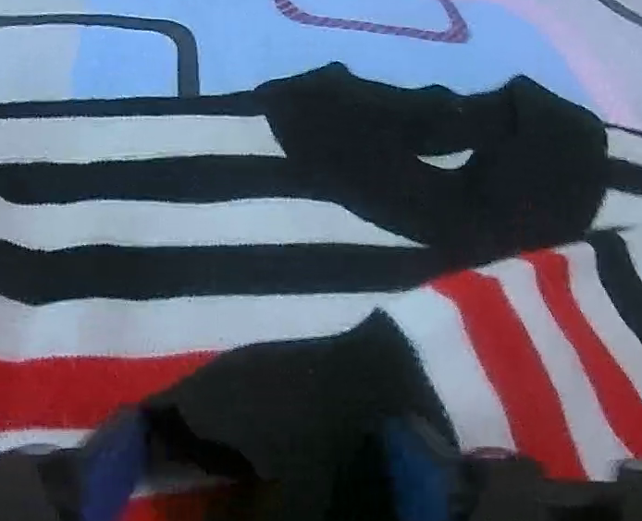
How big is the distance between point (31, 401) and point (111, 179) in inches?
3.37

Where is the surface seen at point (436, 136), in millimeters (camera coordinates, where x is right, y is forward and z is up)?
(47, 275, 51)

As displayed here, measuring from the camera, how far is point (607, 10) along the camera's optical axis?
0.457 m

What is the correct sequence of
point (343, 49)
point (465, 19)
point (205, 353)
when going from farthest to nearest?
point (465, 19)
point (343, 49)
point (205, 353)

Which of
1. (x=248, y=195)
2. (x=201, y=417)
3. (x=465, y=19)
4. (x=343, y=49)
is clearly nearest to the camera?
(x=201, y=417)

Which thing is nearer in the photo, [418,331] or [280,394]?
[280,394]

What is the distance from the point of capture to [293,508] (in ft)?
0.459

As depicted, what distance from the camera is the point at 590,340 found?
0.701 feet

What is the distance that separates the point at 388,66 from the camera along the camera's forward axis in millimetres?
314

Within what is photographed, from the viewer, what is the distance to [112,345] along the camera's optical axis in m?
0.174

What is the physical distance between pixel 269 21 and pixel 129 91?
0.309 feet

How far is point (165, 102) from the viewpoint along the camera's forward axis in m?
0.250

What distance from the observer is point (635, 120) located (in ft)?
1.132

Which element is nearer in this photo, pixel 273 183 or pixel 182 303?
pixel 182 303

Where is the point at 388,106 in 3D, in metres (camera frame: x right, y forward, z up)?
(0.029, 0.280, 0.064)

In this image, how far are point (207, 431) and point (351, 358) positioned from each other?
1.66 inches

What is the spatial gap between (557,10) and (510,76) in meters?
0.128

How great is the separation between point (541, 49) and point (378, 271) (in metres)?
0.227

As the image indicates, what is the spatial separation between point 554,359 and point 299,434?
96 millimetres

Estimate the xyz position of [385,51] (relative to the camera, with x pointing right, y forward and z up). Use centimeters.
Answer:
(3.2, 32.4, 10.2)

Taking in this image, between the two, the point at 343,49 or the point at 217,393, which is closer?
the point at 217,393

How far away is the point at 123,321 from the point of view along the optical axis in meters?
0.181

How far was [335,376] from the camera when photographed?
0.523 feet
